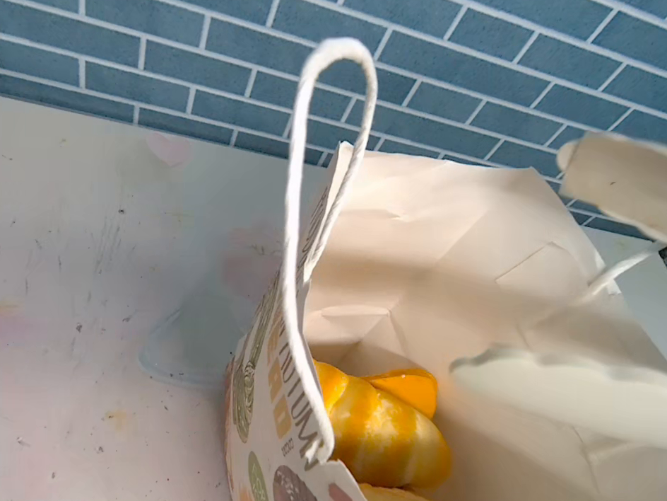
Operator: Tell me how far into the scene the spot at (x=453, y=45) sits, measured from the camera.
(a) 0.179 meters (b) 0.100 meters (c) 0.574 meters (d) 0.321 meters
Robot: (c) 0.574 meters
Operator: How much is the distance from the spot at (x=377, y=385) to the spot at (x=531, y=290)?
(a) 0.168 meters (b) 0.096 meters
Robot: (b) 0.096 meters
Operator: i need the depth for the spot at (x=377, y=385)
(a) 0.287 meters (b) 0.513 meters (c) 0.918 meters (d) 0.160 meters
Robot: (a) 0.287 meters
Operator: i need the depth for the spot at (x=30, y=138)
(a) 0.478 meters (b) 0.986 meters
Robot: (a) 0.478 meters
Operator: Give the depth of the spot at (x=149, y=85) relative to the camera.
(a) 0.381 meters (b) 0.543 meters
Robot: (b) 0.543 meters
Operator: Tell me the distance from the viewpoint to the spot at (x=266, y=25).
(a) 0.517 meters (b) 0.744 meters
Robot: (a) 0.517 meters
